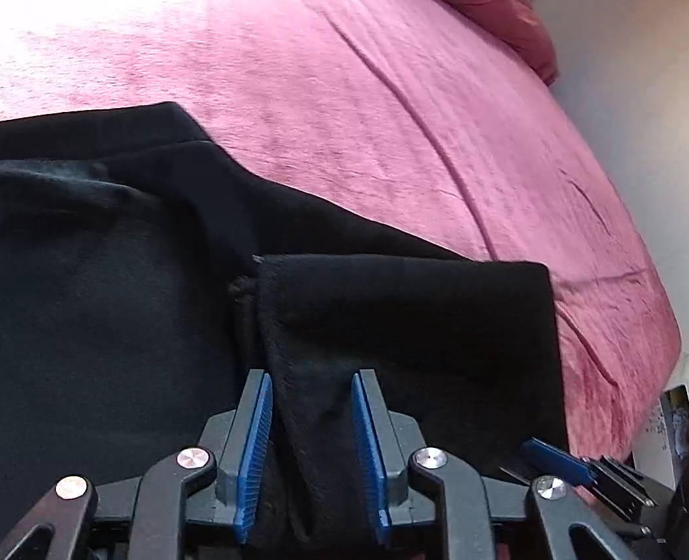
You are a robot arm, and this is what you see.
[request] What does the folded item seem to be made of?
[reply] Soft fabric
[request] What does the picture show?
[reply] A gripper with two jaws is positioned over a partly folded dark garment or cloth lying on a plush, rounded surface.
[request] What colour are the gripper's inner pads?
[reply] The gripper's inner pads are blue.
[request] The hem at <280, 339>: more than 280 millimeters from the lens or not?
[reply] no
[request] Find the depth of the spot at <10, 339>. Measure in mm. Answer in a sentence.
[reply] In this image, the depth of the spot at <10, 339> is roughly 125 millimeters.
